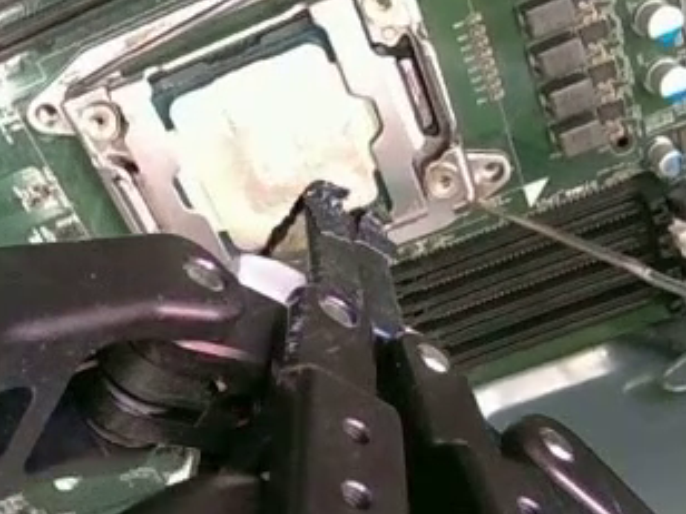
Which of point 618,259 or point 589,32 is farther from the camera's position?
point 618,259

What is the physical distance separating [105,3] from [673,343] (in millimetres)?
171

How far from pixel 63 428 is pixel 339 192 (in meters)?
0.087

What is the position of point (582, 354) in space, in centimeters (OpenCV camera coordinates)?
(6.7, 2.8, 25.5)

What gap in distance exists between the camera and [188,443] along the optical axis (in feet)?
0.359

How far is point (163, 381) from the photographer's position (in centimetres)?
10.6

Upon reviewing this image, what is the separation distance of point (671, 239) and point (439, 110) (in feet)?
0.223

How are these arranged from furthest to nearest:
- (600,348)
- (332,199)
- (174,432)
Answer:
1. (600,348)
2. (332,199)
3. (174,432)

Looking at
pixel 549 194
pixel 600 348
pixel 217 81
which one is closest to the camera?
pixel 217 81

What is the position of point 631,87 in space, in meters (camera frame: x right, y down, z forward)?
(0.068, -0.040, 0.219)

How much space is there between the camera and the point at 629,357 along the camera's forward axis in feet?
0.822

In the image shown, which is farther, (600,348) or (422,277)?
(600,348)

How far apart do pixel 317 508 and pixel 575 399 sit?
0.601 feet

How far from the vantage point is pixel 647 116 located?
0.223 metres

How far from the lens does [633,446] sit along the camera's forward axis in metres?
0.226

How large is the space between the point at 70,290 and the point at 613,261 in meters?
0.172

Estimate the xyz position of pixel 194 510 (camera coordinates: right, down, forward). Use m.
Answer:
(-0.013, 0.023, 0.078)

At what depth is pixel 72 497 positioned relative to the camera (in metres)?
0.263

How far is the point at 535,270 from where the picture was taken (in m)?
0.238

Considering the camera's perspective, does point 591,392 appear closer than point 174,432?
No

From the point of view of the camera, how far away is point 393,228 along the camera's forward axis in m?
0.226

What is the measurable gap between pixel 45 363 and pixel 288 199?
13.0 cm

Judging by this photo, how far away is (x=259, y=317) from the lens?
0.119 m
